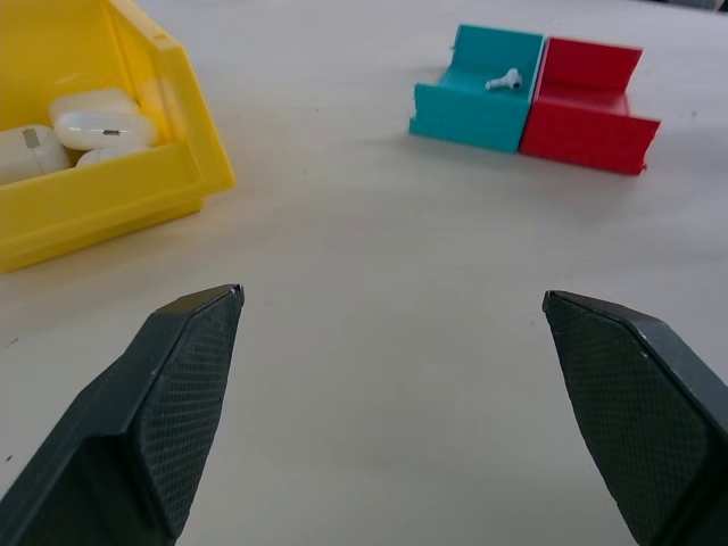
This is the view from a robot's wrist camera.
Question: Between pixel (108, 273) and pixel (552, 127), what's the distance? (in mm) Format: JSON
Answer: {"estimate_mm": 257}

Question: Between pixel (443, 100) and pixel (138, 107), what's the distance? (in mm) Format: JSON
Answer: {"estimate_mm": 186}

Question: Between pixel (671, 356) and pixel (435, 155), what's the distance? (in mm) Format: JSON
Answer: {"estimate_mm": 226}

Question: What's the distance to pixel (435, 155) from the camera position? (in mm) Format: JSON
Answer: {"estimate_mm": 275}

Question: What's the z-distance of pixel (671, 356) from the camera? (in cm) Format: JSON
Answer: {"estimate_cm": 6.7}

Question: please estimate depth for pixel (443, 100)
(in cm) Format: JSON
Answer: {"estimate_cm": 28.5}

